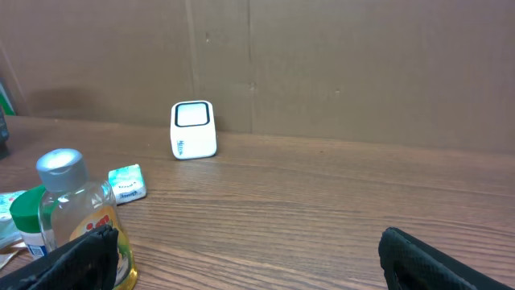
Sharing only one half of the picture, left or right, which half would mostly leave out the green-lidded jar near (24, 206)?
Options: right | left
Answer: right
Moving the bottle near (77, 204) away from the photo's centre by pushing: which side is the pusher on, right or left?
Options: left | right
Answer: right
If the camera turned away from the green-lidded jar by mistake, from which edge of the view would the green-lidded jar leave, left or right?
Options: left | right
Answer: left
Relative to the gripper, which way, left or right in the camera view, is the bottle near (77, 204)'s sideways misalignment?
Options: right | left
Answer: left
